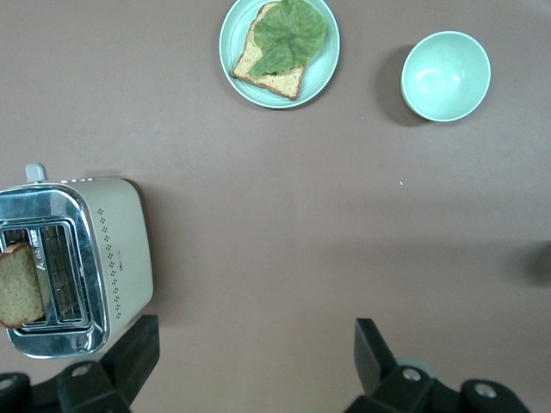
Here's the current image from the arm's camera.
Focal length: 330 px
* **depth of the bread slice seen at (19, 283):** 45.2 centimetres.
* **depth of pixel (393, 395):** 9.3 centimetres.
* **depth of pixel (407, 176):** 59.4 centimetres.
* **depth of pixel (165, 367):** 66.6 centimetres.
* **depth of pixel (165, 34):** 57.8 centimetres.
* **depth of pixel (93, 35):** 58.3 centimetres.
